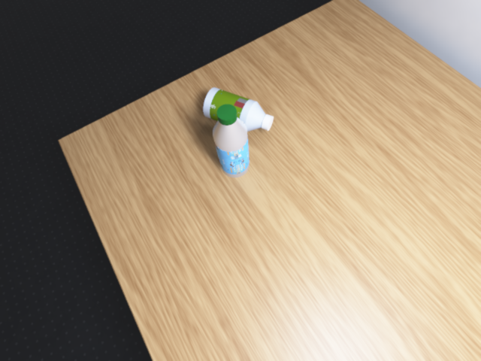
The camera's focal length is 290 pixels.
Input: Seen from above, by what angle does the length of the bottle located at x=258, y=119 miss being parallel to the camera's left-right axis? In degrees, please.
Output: 26°
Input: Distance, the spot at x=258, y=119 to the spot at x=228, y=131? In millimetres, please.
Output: 140mm
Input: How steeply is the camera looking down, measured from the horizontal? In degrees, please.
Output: 65°
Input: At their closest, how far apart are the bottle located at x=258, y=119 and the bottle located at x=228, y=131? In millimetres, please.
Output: 39mm
